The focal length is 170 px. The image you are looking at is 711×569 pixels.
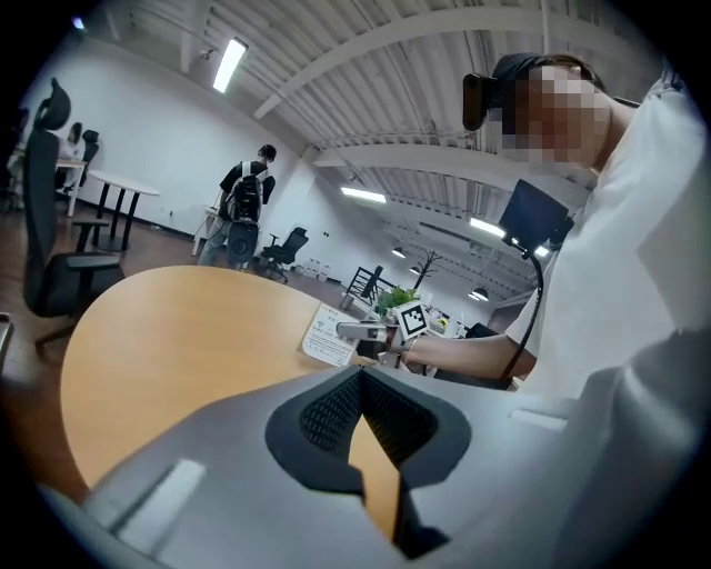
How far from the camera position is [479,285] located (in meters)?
4.257

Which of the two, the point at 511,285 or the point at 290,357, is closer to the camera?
the point at 290,357

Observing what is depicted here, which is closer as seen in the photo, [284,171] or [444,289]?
[284,171]

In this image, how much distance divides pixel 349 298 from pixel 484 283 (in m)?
3.914

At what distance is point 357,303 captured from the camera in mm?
4244

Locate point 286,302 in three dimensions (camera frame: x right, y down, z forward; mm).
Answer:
(-325, 92, 726)

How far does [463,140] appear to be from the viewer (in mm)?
1604

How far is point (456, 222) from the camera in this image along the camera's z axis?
11.466 feet

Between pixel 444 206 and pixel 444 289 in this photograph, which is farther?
pixel 444 289

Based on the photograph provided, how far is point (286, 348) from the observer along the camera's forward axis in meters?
0.437

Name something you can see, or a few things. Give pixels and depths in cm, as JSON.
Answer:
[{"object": "card stand", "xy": [330, 338], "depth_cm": 35.5}]

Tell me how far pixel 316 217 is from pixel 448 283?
430.6 cm

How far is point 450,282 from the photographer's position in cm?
461.1

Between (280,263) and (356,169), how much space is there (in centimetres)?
285.5

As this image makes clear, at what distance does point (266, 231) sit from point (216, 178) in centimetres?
159.5

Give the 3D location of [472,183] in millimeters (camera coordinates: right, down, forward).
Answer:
(1922, -1654, 2245)

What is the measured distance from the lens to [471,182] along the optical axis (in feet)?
7.337

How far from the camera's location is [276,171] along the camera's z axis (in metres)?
3.192
